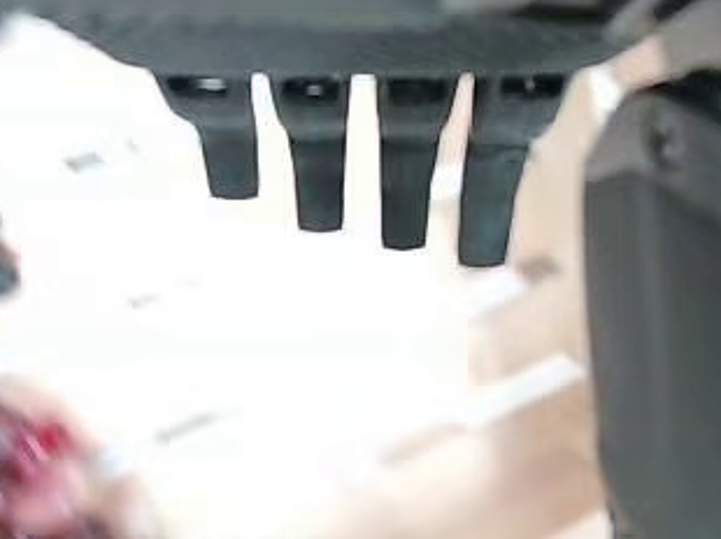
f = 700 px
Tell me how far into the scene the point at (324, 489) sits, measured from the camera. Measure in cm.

34.8 cm

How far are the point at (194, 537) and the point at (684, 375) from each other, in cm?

29.9 cm

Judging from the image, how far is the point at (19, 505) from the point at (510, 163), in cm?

23.0 cm

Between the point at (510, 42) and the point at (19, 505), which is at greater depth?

the point at (19, 505)

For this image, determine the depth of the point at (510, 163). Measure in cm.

13.7 cm

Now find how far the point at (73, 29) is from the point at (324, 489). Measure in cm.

30.5 cm

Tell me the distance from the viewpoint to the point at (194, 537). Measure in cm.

32.3 cm

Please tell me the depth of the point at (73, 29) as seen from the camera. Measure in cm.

7.5 cm

